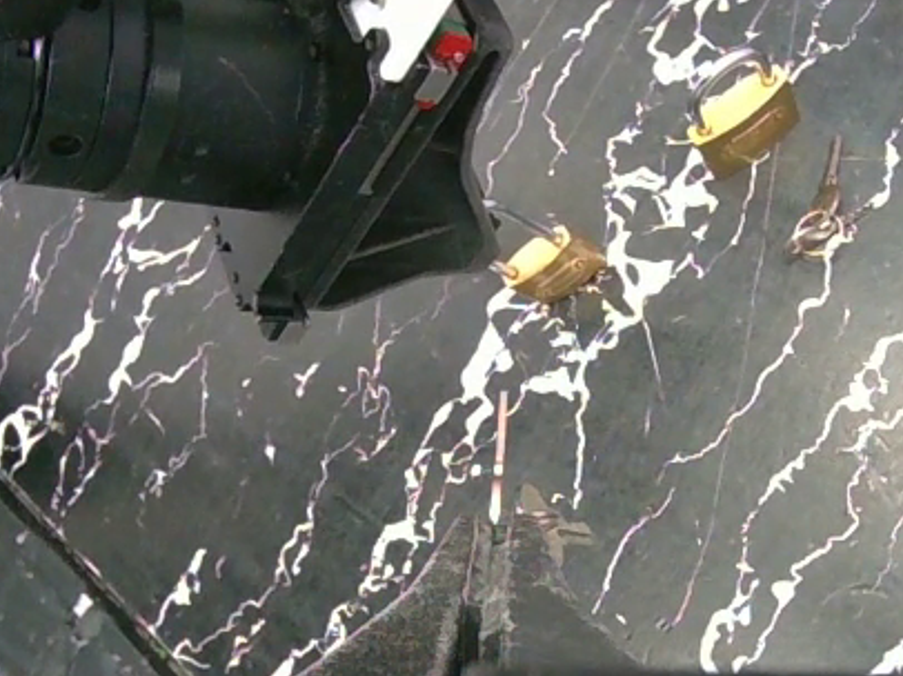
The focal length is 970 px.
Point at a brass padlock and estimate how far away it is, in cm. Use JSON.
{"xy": [748, 114], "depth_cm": 31.8}
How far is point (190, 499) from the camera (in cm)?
42.3
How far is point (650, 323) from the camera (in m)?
0.35
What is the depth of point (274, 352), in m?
0.42
